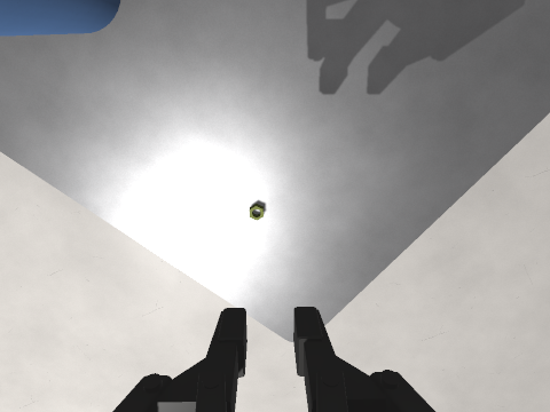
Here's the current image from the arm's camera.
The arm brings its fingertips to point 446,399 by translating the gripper 15.4cm to the right, 18.6cm down and 12.9cm forward.
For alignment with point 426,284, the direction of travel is right.
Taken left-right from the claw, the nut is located 0.8cm to the left.
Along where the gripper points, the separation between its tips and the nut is 12.4cm.
